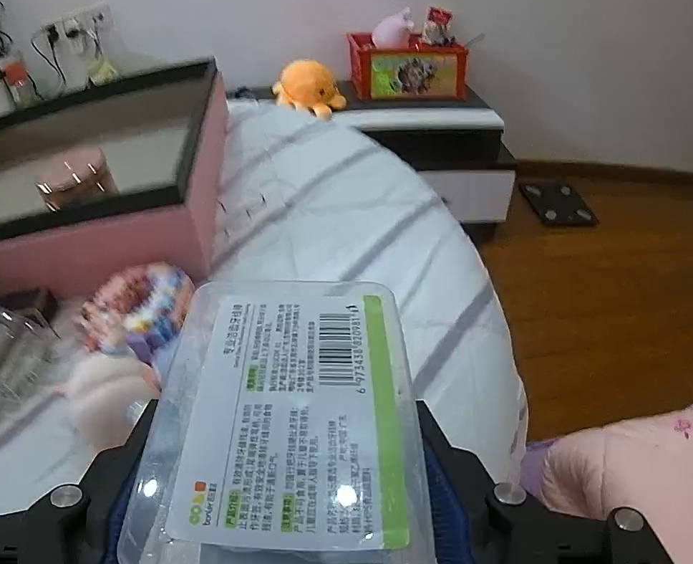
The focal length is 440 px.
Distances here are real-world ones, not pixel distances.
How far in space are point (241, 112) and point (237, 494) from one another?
373 millimetres

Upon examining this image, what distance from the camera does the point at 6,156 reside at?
34.8 centimetres

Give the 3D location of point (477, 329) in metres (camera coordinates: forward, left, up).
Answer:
(0.200, -0.062, -0.021)

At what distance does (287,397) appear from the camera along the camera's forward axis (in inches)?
3.71

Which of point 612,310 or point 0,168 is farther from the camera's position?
point 612,310

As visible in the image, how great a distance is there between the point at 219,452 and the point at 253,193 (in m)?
0.221

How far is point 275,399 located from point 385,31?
4.130 ft

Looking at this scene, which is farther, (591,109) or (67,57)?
(591,109)

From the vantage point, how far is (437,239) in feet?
0.798

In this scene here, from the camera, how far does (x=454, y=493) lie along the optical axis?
7.7cm

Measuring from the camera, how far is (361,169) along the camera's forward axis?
0.972 feet

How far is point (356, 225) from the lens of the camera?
0.826 feet

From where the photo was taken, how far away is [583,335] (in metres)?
1.091

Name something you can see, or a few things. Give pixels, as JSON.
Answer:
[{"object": "clear plastic box", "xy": [285, 454]}]

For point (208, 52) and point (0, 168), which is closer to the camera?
point (0, 168)

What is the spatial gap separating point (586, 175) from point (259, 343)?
1.971 metres

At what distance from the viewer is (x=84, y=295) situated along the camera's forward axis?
0.216 meters

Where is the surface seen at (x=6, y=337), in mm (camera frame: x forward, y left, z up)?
(176, 173, -28)
